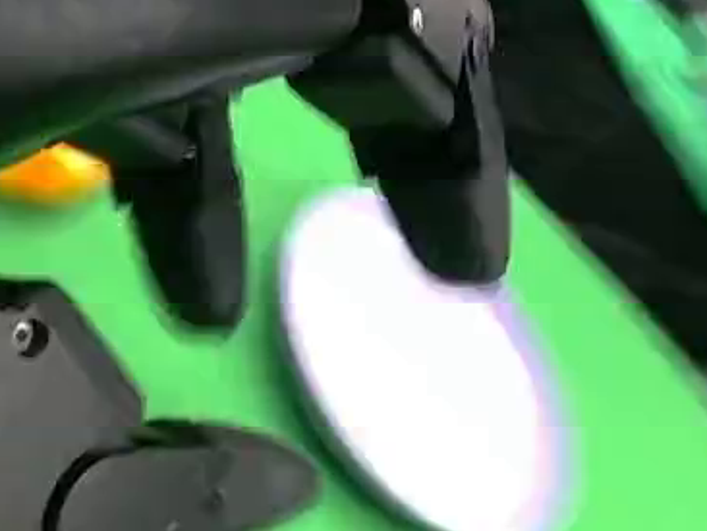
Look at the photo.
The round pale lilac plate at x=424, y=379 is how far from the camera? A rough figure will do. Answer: 39 cm
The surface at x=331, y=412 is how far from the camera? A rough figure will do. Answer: 31 cm
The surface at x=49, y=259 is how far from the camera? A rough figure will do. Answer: 28 cm
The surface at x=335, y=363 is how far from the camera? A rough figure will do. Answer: 35 cm
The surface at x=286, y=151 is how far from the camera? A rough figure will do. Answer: 42 cm
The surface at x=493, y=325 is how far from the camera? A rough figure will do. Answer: 46 cm
